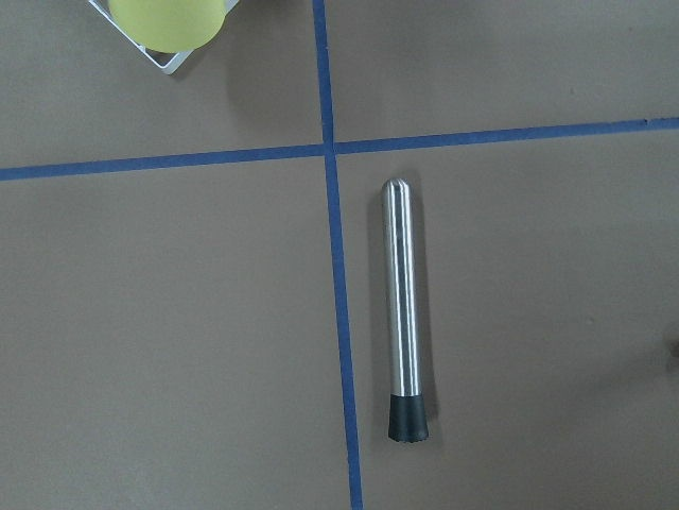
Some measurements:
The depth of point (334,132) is 0.41 m.
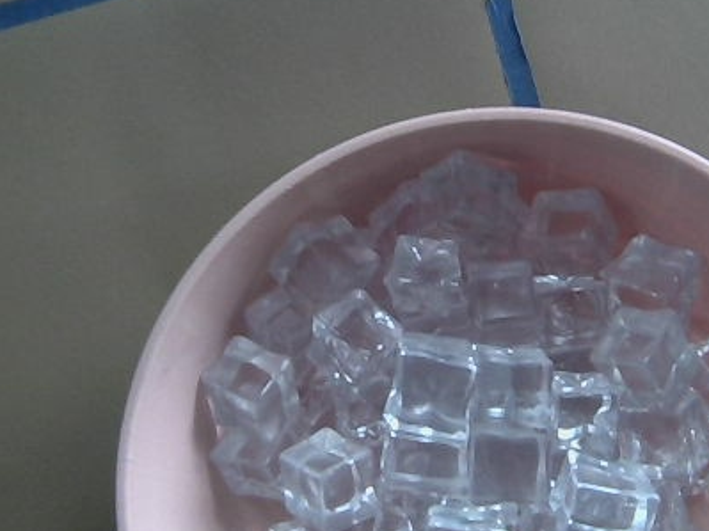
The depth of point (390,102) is 0.31 m.
